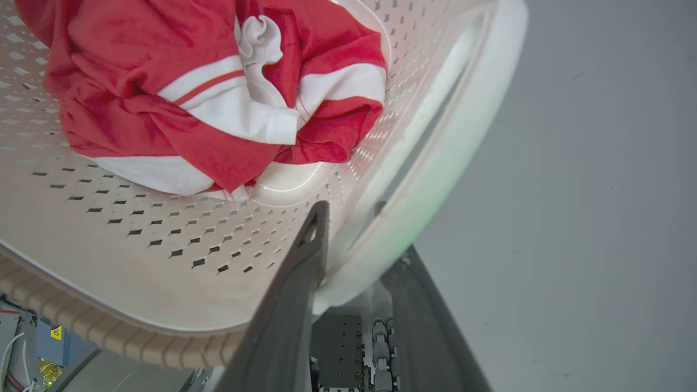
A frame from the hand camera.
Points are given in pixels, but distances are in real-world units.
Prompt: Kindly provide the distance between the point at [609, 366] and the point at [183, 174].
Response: Roughly 47.9 cm

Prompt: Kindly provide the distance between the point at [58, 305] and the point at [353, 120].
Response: Roughly 19.8 cm

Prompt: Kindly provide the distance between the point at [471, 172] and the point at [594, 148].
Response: Roughly 12.1 cm

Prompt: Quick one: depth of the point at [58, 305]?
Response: Roughly 9.5 cm

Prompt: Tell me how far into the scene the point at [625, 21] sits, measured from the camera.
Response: Roughly 23.6 cm

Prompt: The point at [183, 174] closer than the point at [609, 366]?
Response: Yes

